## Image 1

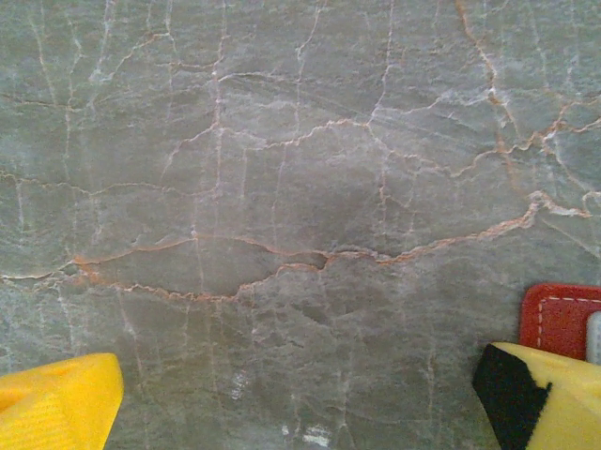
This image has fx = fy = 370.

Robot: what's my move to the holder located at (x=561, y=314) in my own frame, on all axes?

6.4 cm right, 1.3 cm up, 0.3 cm forward

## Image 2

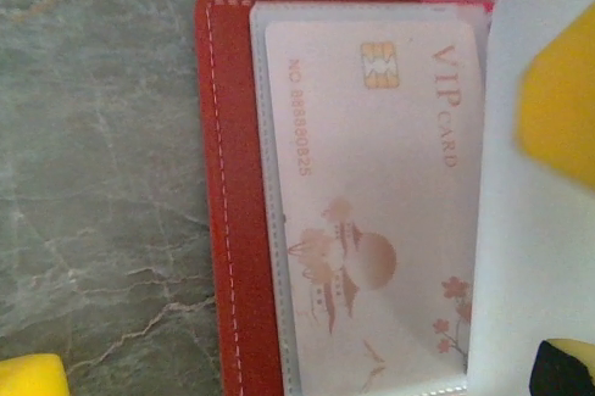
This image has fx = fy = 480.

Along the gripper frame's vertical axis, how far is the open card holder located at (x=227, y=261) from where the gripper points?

1.0 cm up

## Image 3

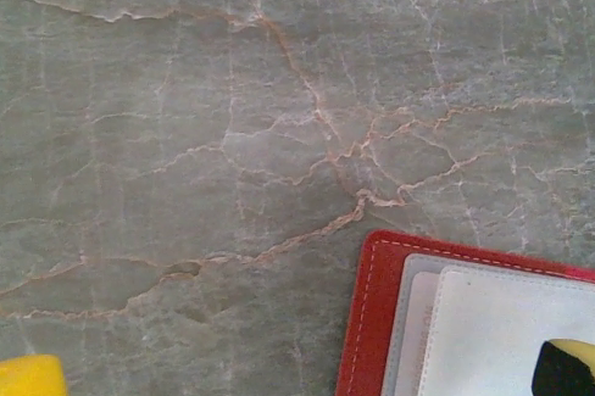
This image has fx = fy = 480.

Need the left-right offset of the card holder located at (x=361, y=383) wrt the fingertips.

1.9 cm right

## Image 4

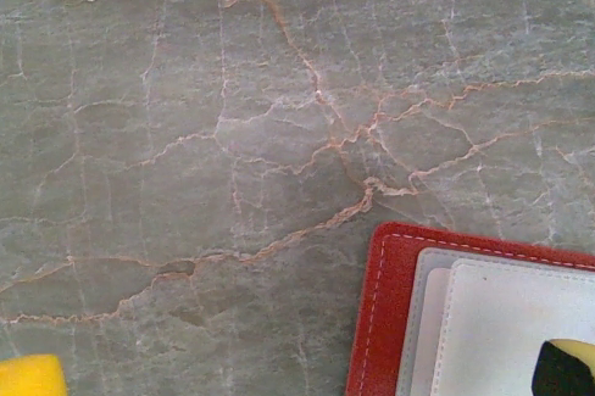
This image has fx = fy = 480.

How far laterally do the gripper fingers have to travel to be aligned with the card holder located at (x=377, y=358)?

2.2 cm right

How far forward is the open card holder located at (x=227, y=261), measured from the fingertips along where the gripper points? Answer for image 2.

2.0 cm

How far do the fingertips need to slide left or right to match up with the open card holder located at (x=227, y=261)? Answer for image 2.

1.6 cm left

